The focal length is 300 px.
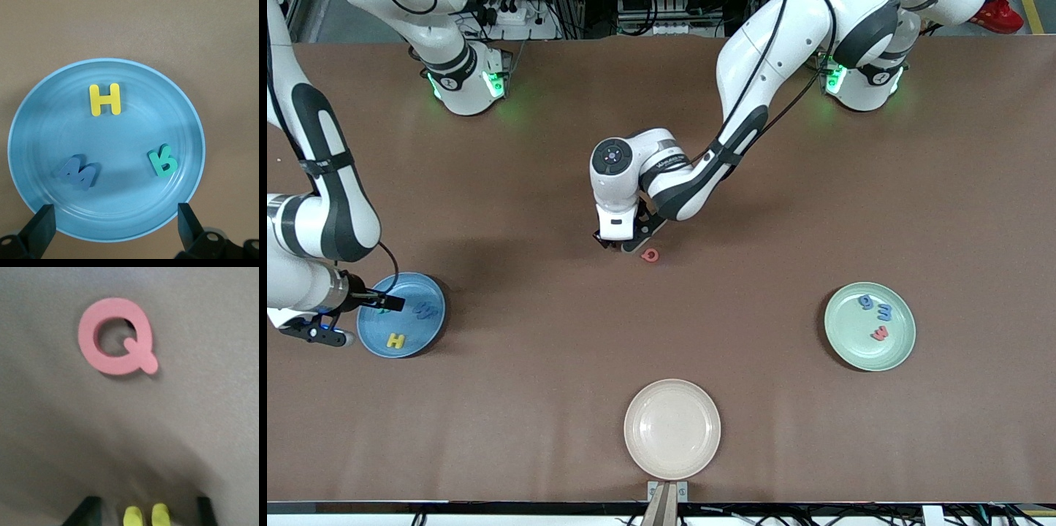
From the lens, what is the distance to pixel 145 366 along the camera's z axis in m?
0.13

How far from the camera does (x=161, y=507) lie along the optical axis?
0.15 metres

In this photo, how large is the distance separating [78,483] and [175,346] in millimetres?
83

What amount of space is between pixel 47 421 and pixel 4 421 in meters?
0.02

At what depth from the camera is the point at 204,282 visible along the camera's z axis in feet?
0.43

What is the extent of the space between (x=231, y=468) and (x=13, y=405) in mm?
110

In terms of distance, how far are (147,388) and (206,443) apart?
1.56 inches

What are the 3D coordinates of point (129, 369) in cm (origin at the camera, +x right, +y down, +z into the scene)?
(0.0, -1.2, 13.1)

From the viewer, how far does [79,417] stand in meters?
0.14

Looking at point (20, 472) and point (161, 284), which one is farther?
point (20, 472)

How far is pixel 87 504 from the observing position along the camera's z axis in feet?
0.49

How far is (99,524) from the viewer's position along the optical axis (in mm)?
154

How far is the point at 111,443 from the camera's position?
0.15 metres

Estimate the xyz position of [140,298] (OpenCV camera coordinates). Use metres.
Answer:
(0.005, -0.043, 0.134)

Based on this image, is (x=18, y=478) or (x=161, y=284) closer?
(x=161, y=284)

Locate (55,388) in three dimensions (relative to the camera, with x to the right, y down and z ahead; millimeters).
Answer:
(-34, -4, 144)

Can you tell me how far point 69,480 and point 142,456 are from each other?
1.52 inches

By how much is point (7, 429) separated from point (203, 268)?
0.388 ft

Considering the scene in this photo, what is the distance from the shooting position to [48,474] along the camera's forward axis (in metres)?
0.15

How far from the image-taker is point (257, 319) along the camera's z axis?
0.13 metres
